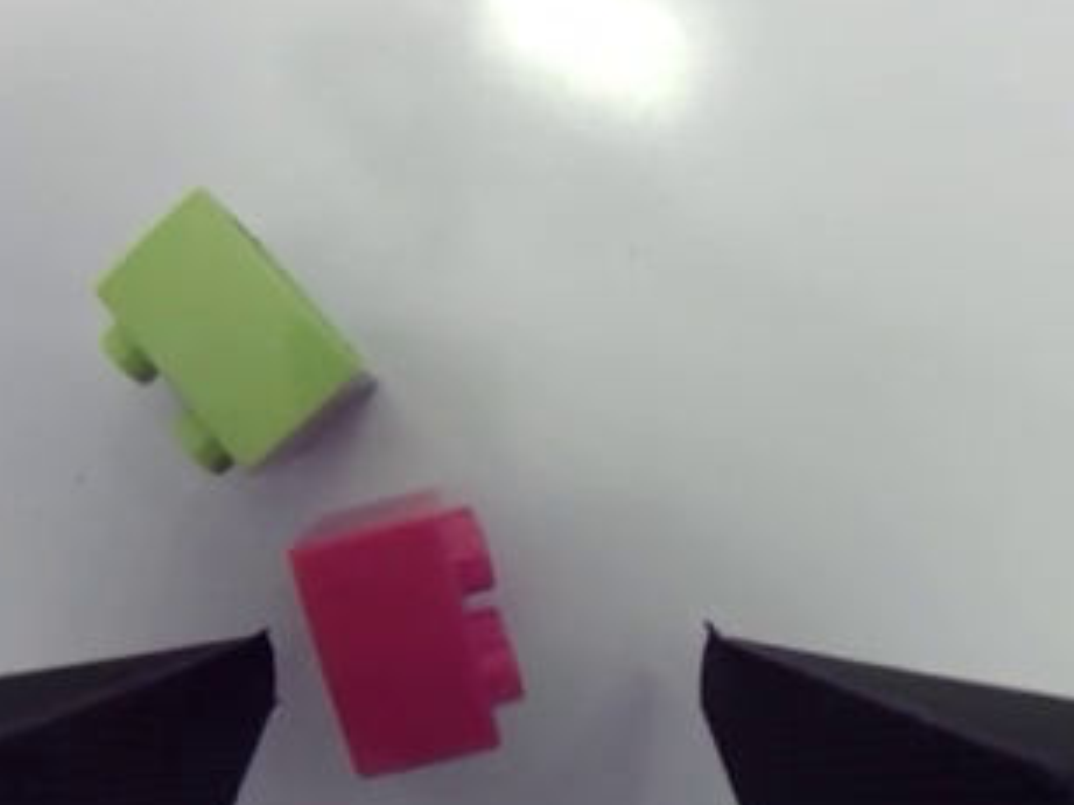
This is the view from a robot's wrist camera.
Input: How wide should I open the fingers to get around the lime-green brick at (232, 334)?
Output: ~2.0 cm
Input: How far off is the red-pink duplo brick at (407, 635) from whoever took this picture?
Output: ~9.5 cm
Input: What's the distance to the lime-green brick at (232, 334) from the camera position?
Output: ~9.1 cm
